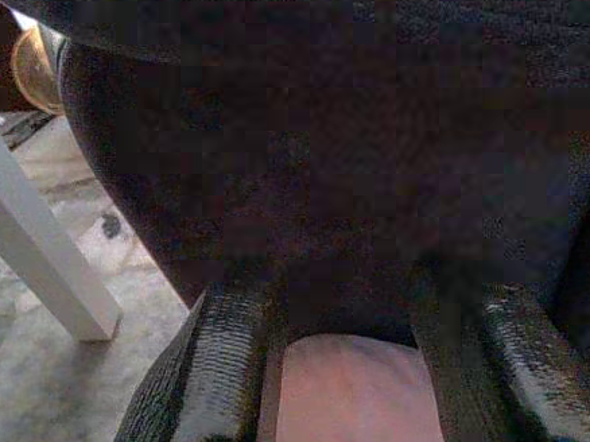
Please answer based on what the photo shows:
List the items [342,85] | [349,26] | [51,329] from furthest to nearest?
[51,329], [342,85], [349,26]

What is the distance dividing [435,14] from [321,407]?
21.1cm

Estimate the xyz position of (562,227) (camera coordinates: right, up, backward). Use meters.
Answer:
(0.131, -0.003, -0.260)

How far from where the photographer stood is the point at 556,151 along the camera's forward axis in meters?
0.223

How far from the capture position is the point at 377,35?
144 mm

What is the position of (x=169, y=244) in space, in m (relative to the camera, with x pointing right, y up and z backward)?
(-0.066, -0.013, -0.292)

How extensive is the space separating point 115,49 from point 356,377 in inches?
7.91

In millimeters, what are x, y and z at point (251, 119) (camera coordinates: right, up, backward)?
(-17, 39, -214)

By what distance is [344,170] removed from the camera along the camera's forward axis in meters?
0.232

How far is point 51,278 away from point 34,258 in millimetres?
42

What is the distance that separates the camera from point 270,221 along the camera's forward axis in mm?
263

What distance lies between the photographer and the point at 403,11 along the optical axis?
138 millimetres

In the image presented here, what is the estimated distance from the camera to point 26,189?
0.578 m

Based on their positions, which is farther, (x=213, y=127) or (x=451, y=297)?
(x=213, y=127)

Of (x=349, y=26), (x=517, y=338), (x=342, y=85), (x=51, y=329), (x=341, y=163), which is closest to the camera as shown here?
(x=517, y=338)

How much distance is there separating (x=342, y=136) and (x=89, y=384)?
622 mm

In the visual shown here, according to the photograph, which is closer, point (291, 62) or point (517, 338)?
point (517, 338)

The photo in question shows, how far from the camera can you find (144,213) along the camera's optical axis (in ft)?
0.900

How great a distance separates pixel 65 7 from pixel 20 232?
1.577ft

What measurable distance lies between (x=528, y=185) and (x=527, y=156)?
0.060 ft

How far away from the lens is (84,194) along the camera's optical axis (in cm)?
94.4

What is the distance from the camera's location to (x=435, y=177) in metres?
0.232

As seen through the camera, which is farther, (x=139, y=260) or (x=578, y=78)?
(x=139, y=260)
